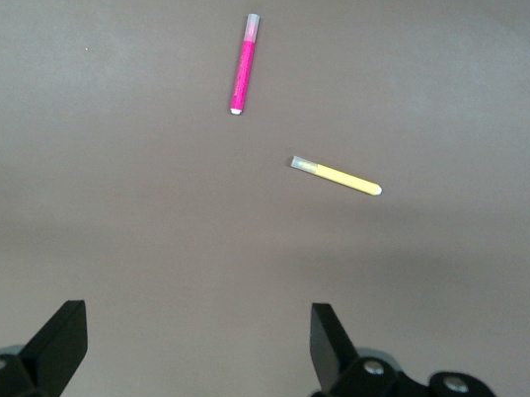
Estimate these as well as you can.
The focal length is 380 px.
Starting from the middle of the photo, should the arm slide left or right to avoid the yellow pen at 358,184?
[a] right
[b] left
[b]
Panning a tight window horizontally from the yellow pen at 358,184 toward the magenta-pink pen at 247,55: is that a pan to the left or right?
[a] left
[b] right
[a]
